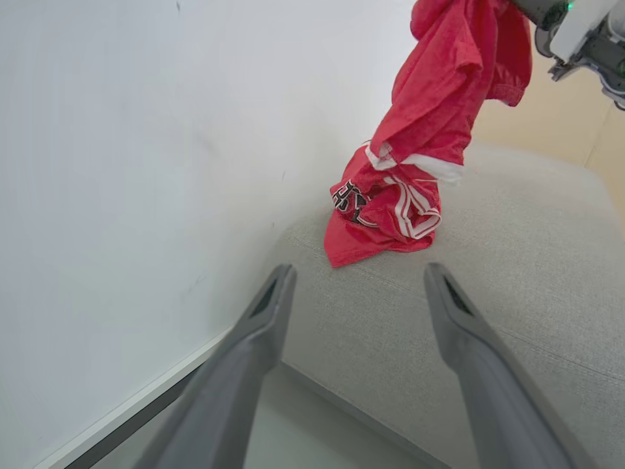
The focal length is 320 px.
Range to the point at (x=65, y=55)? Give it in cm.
33.1 centimeters

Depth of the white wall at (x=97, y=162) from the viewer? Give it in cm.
38.5 centimeters

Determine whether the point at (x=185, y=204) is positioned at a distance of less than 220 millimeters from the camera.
no

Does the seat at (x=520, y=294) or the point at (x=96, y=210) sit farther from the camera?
the point at (x=96, y=210)

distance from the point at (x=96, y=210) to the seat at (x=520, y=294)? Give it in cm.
51.2 centimeters

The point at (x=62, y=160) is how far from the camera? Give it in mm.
358 millimeters

